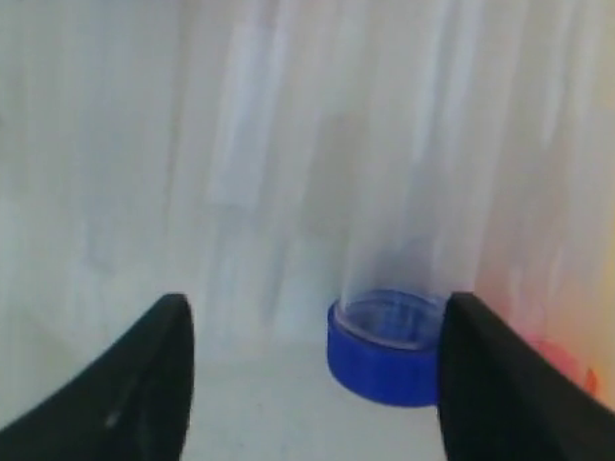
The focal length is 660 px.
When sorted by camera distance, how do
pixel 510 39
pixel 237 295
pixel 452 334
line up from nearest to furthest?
1. pixel 452 334
2. pixel 510 39
3. pixel 237 295

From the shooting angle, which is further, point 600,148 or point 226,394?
point 226,394

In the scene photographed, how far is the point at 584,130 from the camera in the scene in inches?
5.97

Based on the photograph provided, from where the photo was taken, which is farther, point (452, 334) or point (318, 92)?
point (318, 92)

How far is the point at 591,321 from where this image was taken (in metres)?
0.165

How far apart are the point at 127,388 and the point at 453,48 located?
0.338 feet

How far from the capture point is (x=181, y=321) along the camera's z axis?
10.7 centimetres

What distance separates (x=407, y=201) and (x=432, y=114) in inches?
0.88

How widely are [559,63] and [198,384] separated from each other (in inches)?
4.73

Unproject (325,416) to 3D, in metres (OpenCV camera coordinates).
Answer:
(0.005, 0.049, 0.183)

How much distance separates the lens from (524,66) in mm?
148

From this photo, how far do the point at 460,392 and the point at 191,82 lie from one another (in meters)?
0.089

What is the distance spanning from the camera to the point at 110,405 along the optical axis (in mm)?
82

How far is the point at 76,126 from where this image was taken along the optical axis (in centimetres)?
15.3

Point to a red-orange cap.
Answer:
(562, 368)

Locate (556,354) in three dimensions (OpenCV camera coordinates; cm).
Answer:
(6.3, 3.1, 17.0)

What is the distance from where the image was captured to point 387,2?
14.4 centimetres

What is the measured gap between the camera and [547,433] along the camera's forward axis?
77 millimetres
